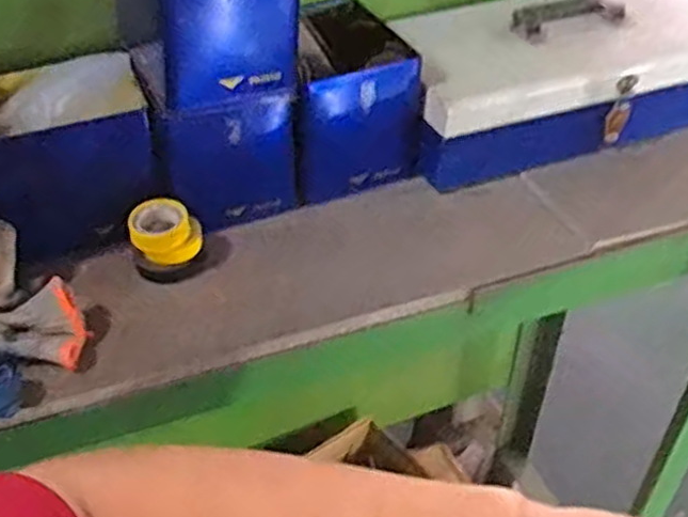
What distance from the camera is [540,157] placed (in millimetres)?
843

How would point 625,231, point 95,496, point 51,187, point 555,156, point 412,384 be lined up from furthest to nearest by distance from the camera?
point 412,384 > point 555,156 > point 625,231 > point 51,187 > point 95,496

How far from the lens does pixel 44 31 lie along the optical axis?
748 millimetres

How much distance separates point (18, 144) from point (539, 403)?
1.110m

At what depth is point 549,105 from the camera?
79.8 centimetres

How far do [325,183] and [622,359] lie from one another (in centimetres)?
77.3

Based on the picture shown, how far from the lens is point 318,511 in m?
0.354

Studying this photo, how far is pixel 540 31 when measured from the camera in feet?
2.837

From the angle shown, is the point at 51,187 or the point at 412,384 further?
the point at 412,384

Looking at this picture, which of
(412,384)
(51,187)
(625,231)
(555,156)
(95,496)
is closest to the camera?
(95,496)

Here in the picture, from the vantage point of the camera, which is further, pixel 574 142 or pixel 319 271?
pixel 574 142

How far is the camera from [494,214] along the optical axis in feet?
2.542

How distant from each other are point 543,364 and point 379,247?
777mm

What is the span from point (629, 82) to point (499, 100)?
149mm

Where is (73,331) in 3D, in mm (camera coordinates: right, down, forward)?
(-226, 61, 634)

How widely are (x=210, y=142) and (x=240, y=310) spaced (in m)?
0.157

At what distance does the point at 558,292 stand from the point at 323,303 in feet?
0.767

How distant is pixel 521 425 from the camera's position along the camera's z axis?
4.941 feet

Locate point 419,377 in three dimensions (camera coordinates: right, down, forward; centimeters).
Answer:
(12.6, 19.9, 132.1)

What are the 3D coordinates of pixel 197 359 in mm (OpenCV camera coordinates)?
(-122, 84, 639)

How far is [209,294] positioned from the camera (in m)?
0.697

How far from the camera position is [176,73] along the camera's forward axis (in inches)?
25.61

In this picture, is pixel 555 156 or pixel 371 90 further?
pixel 555 156
